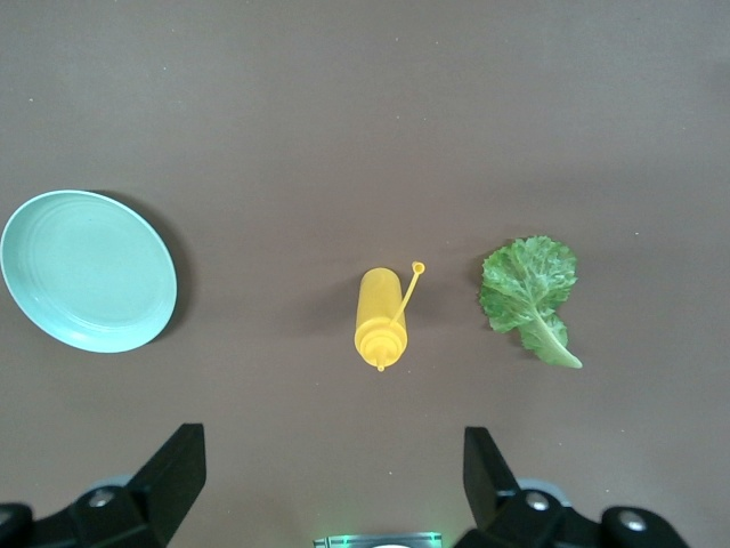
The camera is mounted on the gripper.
**For the lettuce leaf to be kept by the crop, which half of the frame should be trimmed off, right or left?
Options: left | right**
left

**Would a rule saying the gripper must be to the left of the lettuce leaf, in the camera's view, be satisfied?
Options: yes | no**
yes

